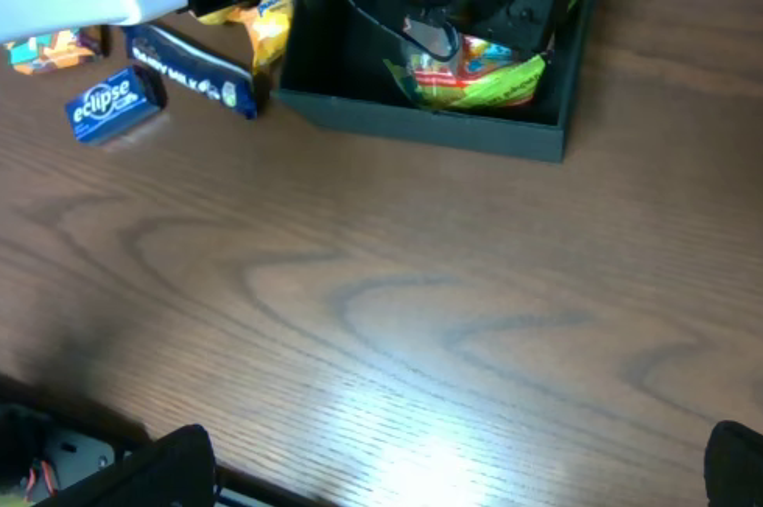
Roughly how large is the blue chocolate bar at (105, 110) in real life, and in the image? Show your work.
True size ≈ 7.9 cm
Edge pixels: (74, 128), (151, 84)
Size in pixels = sqrt((151 - 74)^2 + (128 - 84)^2) = 89 px
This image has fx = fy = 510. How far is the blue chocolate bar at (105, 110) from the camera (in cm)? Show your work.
Depth = focal length * true size / size in pixels = 510 * 7.9 / 89 = 45.3 cm
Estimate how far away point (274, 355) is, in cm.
42.1
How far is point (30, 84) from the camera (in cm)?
47.7
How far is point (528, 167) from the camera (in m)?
0.389
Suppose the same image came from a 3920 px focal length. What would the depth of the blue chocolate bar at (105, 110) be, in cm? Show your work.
Depth = focal length * true size / size in pixels = 3920 * 7.9 / 89 = 348.0 cm
